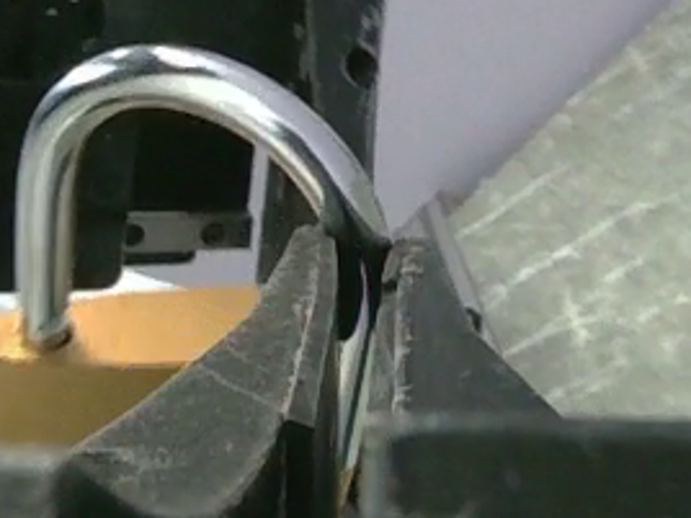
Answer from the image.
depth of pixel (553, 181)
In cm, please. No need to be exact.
74 centimeters, roughly.
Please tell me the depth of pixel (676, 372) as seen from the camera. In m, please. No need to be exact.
Around 0.55 meters.
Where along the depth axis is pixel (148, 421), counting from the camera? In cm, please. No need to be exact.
Roughly 9 centimeters from the viewpoint.
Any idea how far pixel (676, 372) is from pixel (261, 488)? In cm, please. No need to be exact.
I get 51 centimeters.
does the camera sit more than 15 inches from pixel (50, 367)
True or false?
false
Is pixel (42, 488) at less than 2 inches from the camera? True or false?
true
